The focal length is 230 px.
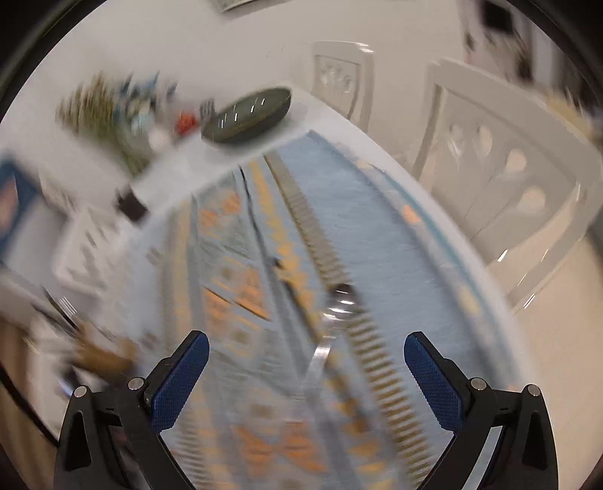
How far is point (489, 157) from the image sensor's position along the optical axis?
25.6 centimetres

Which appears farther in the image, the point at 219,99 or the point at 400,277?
the point at 219,99

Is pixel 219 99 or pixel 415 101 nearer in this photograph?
pixel 415 101

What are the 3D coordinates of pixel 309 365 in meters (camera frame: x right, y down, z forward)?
(0.008, 0.111, 0.244)

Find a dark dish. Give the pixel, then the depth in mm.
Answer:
[249,115], 563 mm

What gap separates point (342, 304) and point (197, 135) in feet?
2.75

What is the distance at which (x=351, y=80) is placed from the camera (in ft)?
1.59

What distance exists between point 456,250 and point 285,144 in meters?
0.41

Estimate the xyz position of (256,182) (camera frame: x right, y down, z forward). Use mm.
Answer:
(-89, -164, 426)

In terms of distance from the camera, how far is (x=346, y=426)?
200 mm

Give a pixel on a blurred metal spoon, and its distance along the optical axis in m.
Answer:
[332, 324], 0.258 m

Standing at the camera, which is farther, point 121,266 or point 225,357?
point 121,266

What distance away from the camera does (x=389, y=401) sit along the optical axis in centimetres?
20.0

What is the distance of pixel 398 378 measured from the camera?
20.8cm

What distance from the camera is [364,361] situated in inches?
8.98

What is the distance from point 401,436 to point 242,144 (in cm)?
67.0

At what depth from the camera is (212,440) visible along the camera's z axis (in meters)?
0.23

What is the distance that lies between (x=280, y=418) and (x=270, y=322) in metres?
0.12

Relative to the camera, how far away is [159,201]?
0.56 metres
